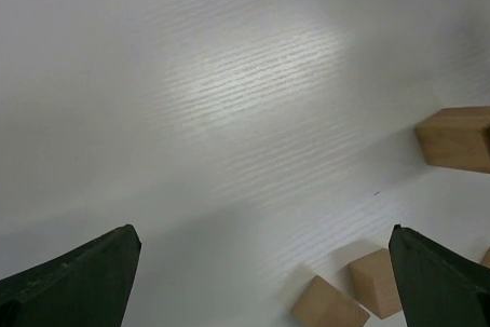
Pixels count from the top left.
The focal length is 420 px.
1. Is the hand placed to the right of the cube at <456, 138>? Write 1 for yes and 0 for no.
0
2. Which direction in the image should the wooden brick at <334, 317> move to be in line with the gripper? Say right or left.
left
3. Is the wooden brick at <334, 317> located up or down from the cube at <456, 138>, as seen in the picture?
down
